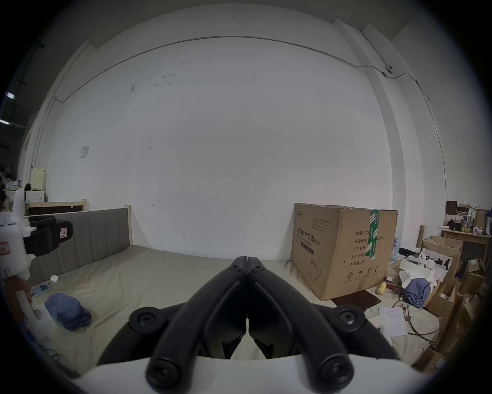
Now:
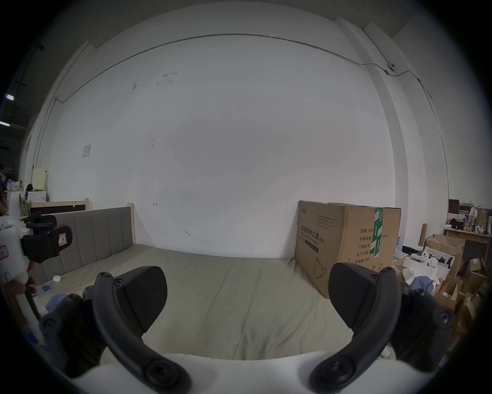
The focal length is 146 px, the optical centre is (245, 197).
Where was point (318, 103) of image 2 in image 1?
[314, 106]
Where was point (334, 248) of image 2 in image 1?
[329, 250]
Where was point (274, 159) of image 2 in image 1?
[270, 161]
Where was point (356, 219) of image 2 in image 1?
[351, 221]
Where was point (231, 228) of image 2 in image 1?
[227, 230]
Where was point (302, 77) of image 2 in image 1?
[299, 80]
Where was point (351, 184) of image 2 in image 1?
[348, 186]
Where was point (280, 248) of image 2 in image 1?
[276, 250]
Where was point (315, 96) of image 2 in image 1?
[311, 99]
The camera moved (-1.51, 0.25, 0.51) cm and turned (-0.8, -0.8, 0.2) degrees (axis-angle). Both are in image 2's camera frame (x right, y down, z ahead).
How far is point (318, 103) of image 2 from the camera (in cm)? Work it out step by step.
Same point in image 1: (314, 106)
Lens distortion: too large to triangulate
Depth ≈ 116.7 cm
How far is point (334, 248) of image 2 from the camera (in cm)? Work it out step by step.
Same point in image 1: (329, 250)
Lens distortion: too large to triangulate
Depth ≈ 61.3 cm
